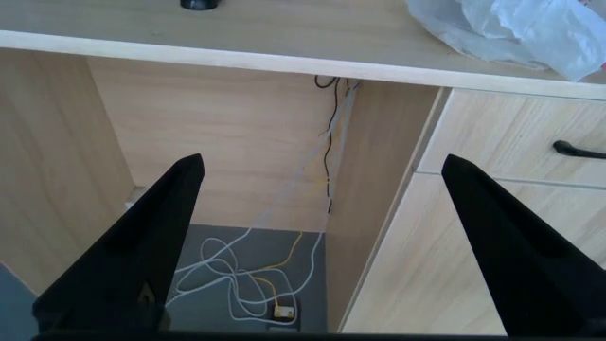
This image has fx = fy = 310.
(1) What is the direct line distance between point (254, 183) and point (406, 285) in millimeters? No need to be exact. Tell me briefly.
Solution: Approximately 616 millimetres.
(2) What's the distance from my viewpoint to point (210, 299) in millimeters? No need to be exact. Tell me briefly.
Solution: Depth: 1068 millimetres.
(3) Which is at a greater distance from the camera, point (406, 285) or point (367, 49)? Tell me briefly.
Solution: Point (406, 285) lies farther out.
